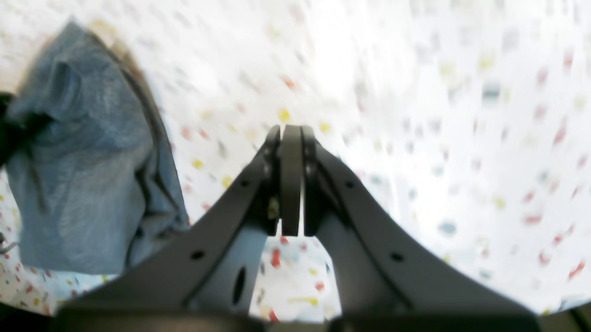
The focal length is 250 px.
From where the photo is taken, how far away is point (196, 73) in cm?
22.7

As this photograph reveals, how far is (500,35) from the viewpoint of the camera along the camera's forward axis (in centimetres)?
17.4

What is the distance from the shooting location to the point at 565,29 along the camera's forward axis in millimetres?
166

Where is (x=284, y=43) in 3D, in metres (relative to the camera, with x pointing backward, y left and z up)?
(-0.207, 0.010, 0.101)

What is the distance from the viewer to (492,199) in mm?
192

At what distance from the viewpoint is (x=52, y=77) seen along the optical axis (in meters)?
0.22

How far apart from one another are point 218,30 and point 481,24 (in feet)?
0.66

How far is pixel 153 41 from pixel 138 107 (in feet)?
0.20

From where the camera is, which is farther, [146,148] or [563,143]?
[146,148]

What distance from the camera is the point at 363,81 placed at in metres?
0.20

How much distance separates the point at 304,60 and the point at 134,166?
0.18 meters

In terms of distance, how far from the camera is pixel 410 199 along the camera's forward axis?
20.5 centimetres

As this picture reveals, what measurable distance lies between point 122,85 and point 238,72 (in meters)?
0.11

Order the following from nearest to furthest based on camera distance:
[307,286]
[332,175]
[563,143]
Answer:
[332,175] < [563,143] < [307,286]

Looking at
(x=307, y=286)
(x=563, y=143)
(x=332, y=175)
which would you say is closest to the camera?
(x=332, y=175)

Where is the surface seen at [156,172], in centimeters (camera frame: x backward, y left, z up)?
(-24.7, 13.6, -0.6)

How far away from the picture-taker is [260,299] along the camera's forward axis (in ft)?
0.82

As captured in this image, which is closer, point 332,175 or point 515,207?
point 332,175

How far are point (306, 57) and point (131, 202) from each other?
0.699 feet

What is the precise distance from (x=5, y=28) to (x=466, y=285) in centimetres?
44.0

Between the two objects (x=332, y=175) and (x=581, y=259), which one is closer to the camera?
(x=332, y=175)

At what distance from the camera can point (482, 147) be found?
0.19 metres

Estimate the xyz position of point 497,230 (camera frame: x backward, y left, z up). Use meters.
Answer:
(-0.194, -0.156, -0.050)
